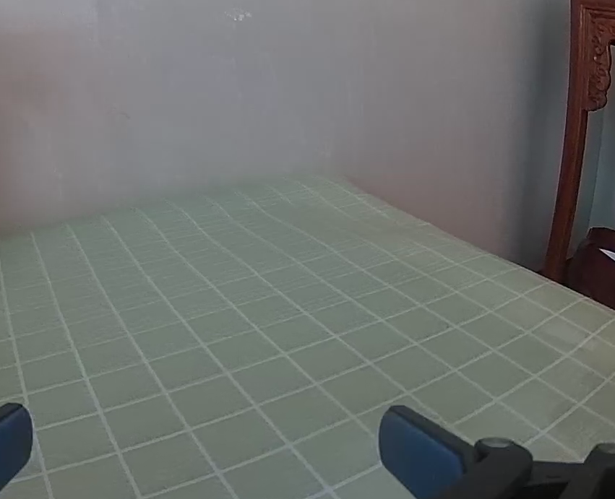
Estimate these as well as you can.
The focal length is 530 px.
**I'd like to know which is nearer the camera: the spot at pixel 441,134 or the spot at pixel 540,259.**
the spot at pixel 441,134

**So how far away from us is the spot at pixel 209,186 in this picture? Roughly is fine.**
approximately 585 mm

**Which is further off, the spot at pixel 14,1 or the spot at pixel 403,8?**
the spot at pixel 403,8

**At what distance from the camera does the spot at pixel 453,183 appear? Roughly is fine.**
approximately 800 mm

**Quick one: depth of the spot at pixel 582,13? Roughly is fine.**
approximately 659 mm

**Could you work out the distance between the spot at pixel 582,13 and the spot at pixel 209,186? Roughly is fine.**
approximately 593 mm

